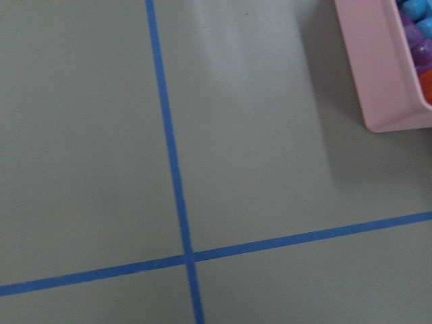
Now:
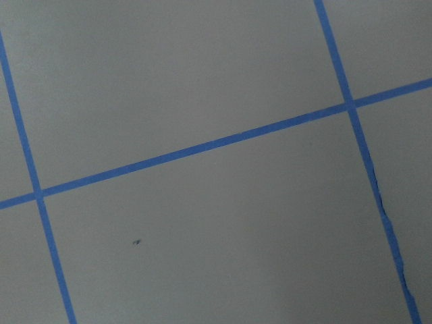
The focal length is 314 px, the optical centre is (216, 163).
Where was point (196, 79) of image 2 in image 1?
[15, 205]
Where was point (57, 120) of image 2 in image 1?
out of view
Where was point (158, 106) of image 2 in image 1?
out of view
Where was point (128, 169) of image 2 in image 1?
out of view
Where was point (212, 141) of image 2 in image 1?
[17, 284]
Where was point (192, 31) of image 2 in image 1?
[22, 149]
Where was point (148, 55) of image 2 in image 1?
out of view
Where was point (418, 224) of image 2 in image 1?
out of view
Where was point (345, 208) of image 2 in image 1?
out of view
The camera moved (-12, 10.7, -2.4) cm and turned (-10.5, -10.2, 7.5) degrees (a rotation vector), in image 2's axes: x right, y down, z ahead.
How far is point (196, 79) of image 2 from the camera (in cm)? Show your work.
Same point in image 1: (15, 205)
Lens distortion: small
With the camera's turn undone = (15, 205) rotated by (10.5, 10.2, -7.5) degrees = (91, 166)
Shift in x = 91 - 196 = -105 px
Pixels from centre = 91 - 216 = -125 px
Depth = (focal length · move right - pixels from centre · move ahead) / shift = (314 · (-12) - (-125) · (-2.4)) / (-105) = (-3768 - 300) / (-105) = -4068 / (-105) = 38.7 cm
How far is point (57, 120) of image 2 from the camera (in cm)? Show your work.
Same point in image 1: out of view, so can't triangulate
Depth ≈ 39.9 cm
